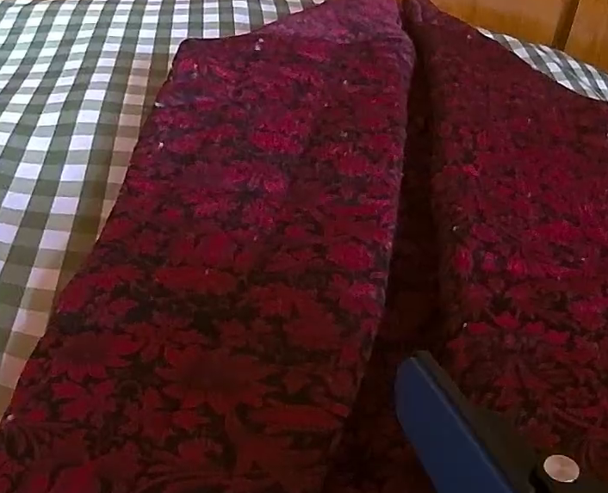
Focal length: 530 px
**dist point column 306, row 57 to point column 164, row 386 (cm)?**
Just about 20.4cm.

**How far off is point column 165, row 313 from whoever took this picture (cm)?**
14.5cm or so.

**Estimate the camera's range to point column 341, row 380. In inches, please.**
Its depth is about 5.4in.

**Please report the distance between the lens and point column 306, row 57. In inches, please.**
Its depth is about 10.8in.

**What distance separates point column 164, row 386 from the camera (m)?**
Point column 164, row 386 sits about 0.128m away.

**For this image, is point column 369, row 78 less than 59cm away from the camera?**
Yes

